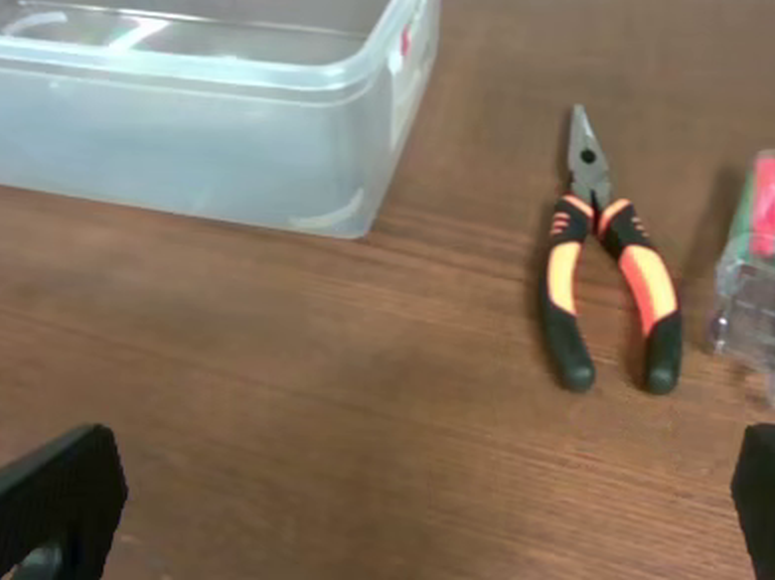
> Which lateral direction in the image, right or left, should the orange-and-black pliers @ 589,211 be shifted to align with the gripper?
Left.
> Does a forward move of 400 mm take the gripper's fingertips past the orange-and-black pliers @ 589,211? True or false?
True.
